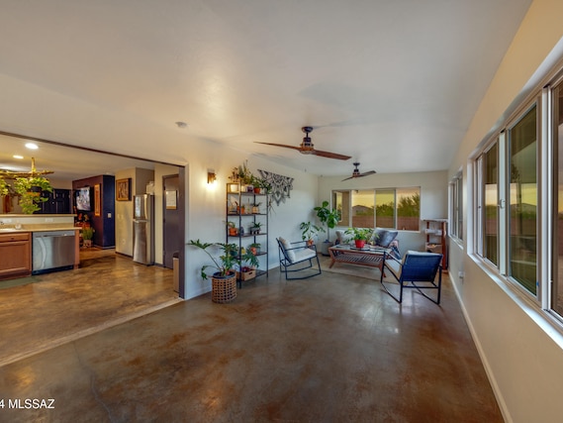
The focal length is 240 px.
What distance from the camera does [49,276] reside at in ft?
15.7

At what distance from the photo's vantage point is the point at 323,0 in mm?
1263

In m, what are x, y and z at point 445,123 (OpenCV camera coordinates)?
(2.01, -1.08, 2.94)

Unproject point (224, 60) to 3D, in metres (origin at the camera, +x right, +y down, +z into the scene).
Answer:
(-0.42, -1.11, 1.80)

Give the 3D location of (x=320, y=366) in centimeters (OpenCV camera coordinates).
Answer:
(34, 136, 213)

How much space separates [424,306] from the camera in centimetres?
341

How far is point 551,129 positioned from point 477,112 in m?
1.53

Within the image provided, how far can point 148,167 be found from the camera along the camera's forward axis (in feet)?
20.2

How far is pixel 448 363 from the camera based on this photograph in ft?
7.12

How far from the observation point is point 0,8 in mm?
1373

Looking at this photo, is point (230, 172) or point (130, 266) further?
point (130, 266)

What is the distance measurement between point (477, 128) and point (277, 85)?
2170 millimetres

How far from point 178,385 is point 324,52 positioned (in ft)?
8.87

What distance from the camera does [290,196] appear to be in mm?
6239

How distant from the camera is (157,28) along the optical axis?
1.49 m

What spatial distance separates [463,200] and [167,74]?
3830mm

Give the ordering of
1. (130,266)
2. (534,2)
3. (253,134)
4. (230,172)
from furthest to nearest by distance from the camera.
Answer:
1. (130,266)
2. (230,172)
3. (253,134)
4. (534,2)

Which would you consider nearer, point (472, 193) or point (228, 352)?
point (228, 352)

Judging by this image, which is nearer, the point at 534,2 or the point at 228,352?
the point at 534,2

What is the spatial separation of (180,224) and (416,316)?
3503mm

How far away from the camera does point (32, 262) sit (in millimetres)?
4766

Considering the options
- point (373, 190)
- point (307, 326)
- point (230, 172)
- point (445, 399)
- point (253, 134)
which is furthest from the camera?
point (373, 190)

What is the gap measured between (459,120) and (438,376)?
270cm
